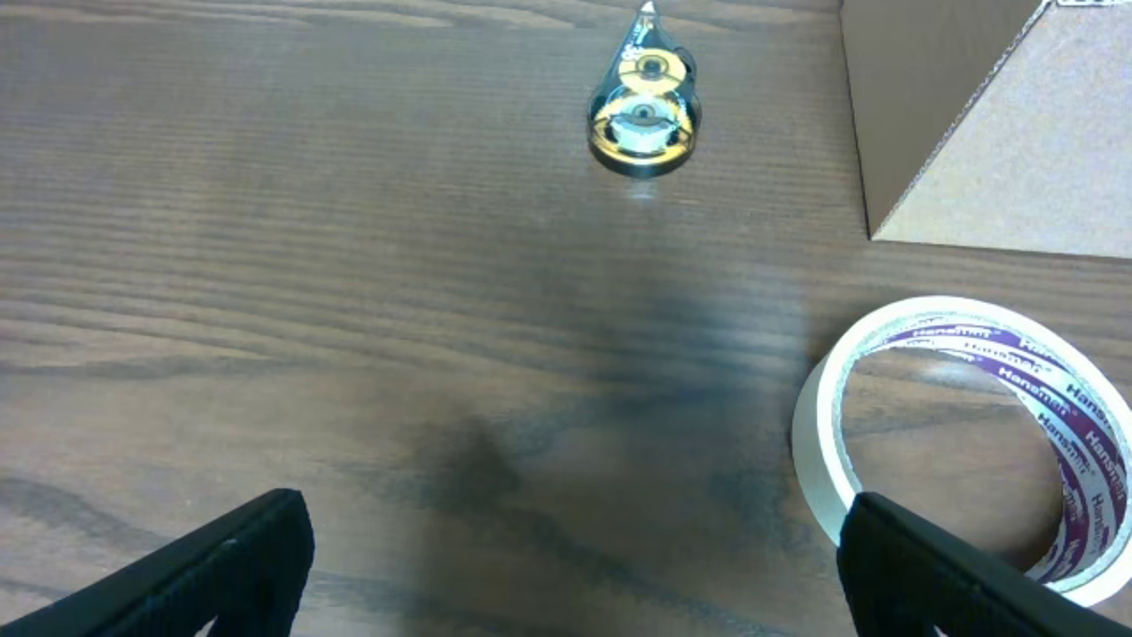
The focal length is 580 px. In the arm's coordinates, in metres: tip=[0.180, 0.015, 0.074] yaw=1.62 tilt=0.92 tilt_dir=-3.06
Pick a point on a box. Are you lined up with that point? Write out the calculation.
Box: at (993, 78)
Going straight down, the gripper lands at: (578, 561)
Error right in the picture ≈ 0.112 m
Error up in the picture ≈ 0.112 m
Picture right, in the arm's axes = (cos(yaw), sin(yaw)) = (cos(1.62), sin(1.62)) = (-0.049, 0.999)
Picture up, in the arm's axes = (-sin(yaw), cos(yaw)) = (-0.999, -0.049)
Move = error right · picture right + error up · picture up = 0.112 · (-0.049, 0.999) + 0.112 · (-0.999, -0.049) = (-0.117, 0.106) m
Target = tip + move = (0.180, 0.015) + (-0.117, 0.106) = (0.063, 0.121) m
Length of the move = √((-0.117)² + 0.106²) = 0.158 m
Lined up (within 0.02 m)? 0.158 ≥ 0.02, so no
